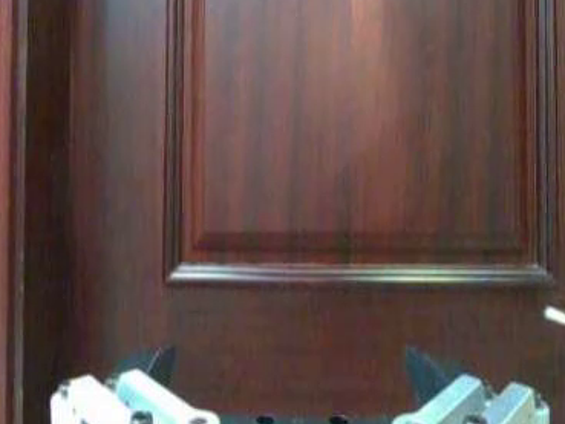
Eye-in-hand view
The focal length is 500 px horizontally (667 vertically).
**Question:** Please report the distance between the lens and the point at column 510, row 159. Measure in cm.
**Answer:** 52.0 cm

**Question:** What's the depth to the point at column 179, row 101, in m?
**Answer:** 0.532 m

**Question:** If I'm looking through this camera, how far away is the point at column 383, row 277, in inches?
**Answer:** 20.5 in

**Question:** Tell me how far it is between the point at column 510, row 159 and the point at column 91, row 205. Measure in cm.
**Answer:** 44.3 cm

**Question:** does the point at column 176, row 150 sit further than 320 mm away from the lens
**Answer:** Yes

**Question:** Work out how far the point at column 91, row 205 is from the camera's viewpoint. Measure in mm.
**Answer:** 528 mm

